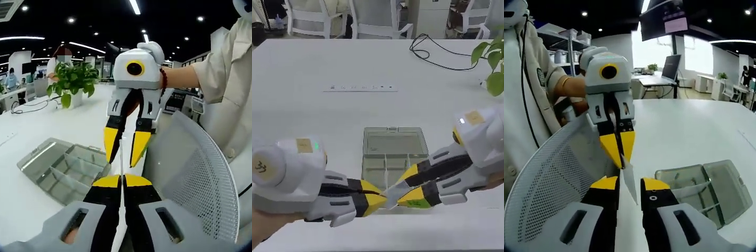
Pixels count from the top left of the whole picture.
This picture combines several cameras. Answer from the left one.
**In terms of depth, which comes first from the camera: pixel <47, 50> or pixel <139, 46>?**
pixel <139, 46>

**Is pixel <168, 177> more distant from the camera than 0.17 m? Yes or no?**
Yes

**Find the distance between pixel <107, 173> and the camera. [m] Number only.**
0.251

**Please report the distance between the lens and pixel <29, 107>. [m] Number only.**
0.658

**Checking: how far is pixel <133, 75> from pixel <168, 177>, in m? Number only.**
0.219

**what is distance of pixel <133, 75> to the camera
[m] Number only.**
0.158

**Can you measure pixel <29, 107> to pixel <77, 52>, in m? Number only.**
5.552

